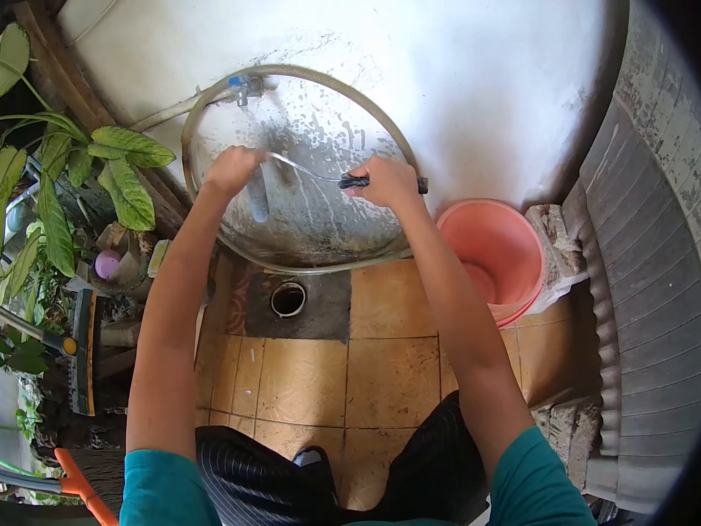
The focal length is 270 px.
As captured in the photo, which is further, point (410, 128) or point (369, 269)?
point (369, 269)

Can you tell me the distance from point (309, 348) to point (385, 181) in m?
0.54

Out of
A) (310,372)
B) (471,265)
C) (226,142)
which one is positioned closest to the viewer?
(226,142)

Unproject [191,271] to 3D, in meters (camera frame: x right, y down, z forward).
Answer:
(-0.175, 0.009, 0.261)

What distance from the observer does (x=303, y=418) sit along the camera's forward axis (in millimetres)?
630

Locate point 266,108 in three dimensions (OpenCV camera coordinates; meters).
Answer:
(-0.149, -0.287, 0.420)

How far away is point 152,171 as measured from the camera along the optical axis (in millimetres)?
487

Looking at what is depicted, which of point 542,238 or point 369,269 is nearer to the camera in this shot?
point 542,238

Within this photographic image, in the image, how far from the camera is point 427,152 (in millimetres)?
501

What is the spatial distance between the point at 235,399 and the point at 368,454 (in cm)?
41.1

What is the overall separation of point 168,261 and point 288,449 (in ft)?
1.98

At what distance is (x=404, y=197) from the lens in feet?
1.15

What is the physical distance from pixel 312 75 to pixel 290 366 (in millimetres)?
706

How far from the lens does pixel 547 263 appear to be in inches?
20.42

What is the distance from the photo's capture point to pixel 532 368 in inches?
24.21

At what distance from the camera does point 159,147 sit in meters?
0.37

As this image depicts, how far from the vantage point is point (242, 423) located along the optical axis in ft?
2.05

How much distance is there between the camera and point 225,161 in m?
0.35

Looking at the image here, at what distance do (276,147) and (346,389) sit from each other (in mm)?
612

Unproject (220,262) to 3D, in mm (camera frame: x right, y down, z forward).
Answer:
(-423, -1, 806)

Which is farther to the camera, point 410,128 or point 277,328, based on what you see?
point 277,328

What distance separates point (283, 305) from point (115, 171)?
646 millimetres

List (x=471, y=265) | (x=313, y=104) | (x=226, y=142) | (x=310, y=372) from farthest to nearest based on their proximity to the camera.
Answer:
1. (x=471, y=265)
2. (x=310, y=372)
3. (x=226, y=142)
4. (x=313, y=104)
